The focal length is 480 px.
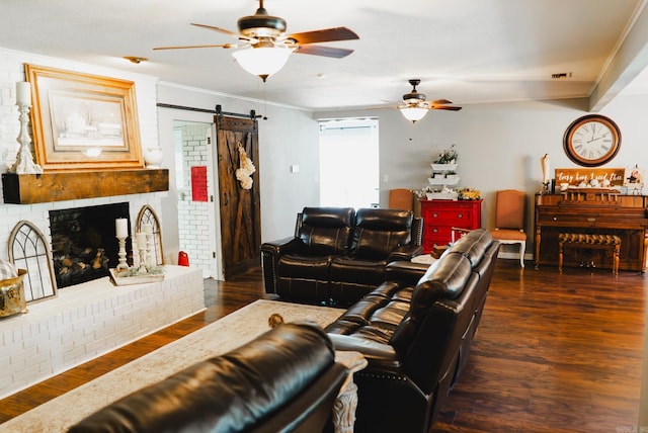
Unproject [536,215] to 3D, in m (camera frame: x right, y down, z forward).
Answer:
(2.94, -0.01, 6.66)

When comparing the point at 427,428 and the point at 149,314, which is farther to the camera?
the point at 149,314

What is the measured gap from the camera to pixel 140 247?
15.2ft

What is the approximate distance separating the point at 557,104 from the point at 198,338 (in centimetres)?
591

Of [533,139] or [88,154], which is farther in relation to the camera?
[533,139]

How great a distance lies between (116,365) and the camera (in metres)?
3.69

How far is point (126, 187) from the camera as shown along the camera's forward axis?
179 inches

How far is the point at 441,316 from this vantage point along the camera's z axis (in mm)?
2062

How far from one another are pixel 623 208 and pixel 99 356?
245 inches

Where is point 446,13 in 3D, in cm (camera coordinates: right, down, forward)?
(73, -122, 289)

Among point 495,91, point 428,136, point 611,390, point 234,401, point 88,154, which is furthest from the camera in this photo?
point 428,136

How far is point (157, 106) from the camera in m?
5.16

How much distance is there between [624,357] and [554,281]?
2.35 metres

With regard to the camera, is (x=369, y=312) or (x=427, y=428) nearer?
(x=427, y=428)

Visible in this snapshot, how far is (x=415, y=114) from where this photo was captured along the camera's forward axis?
17.1 ft

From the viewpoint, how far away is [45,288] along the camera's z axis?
12.9 ft

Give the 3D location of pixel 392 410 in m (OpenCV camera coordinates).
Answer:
(0.31, 0.88, 2.18)

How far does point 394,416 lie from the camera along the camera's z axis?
2184 millimetres

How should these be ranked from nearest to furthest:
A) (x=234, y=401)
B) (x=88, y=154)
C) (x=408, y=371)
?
(x=234, y=401)
(x=408, y=371)
(x=88, y=154)

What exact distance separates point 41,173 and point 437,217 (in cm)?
536

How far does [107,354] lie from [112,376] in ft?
1.66

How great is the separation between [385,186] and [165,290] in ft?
15.2

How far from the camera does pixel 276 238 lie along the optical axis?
24.8ft
